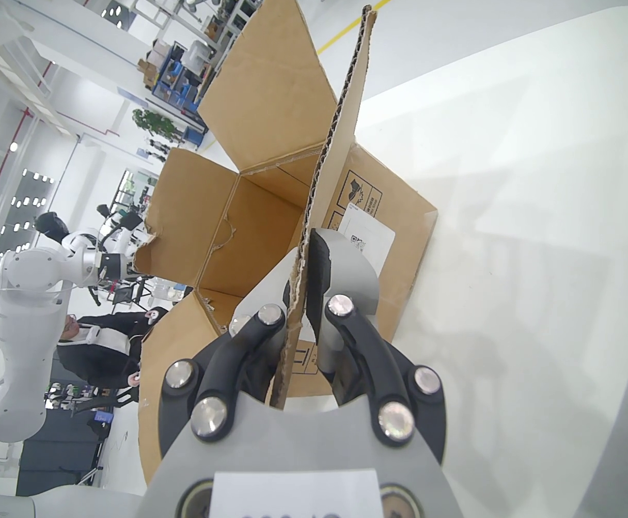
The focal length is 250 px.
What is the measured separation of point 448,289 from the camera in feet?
0.867

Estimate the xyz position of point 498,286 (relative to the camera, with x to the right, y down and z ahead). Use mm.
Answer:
(176, 27, 231)

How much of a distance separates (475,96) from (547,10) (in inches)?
46.32

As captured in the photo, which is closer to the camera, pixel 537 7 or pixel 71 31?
pixel 537 7

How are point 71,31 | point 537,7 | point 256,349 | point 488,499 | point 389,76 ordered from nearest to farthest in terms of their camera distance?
point 256,349
point 488,499
point 537,7
point 389,76
point 71,31

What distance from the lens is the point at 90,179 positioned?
5.417 meters

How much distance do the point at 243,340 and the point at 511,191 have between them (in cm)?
30.0

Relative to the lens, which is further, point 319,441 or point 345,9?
point 345,9

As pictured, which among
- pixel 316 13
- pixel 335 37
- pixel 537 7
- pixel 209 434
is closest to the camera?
pixel 209 434

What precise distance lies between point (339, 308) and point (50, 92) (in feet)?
24.638

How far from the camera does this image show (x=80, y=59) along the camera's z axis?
3.558 metres

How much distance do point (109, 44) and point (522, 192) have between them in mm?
6360

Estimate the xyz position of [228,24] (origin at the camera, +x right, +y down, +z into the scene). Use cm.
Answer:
(-135.2, -369.8, 351.5)

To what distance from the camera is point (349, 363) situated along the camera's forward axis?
0.262 ft

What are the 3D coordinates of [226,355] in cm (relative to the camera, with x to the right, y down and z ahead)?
(-2.6, 2.9, 7.3)

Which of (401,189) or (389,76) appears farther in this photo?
(389,76)

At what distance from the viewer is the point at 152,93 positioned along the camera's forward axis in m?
4.200

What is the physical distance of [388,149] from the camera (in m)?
0.398

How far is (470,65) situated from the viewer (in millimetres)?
326

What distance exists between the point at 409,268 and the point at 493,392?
0.135m

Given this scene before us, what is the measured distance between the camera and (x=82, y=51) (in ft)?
11.636

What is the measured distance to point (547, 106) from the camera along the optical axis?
243mm

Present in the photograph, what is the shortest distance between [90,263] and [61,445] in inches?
224.30
